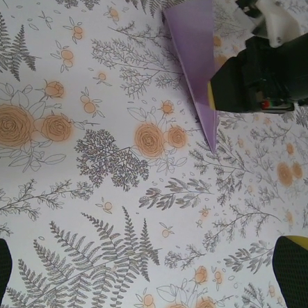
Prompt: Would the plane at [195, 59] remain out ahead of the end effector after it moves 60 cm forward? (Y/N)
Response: N

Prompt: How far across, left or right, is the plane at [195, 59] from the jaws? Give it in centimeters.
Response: Close to 7.8 cm right.

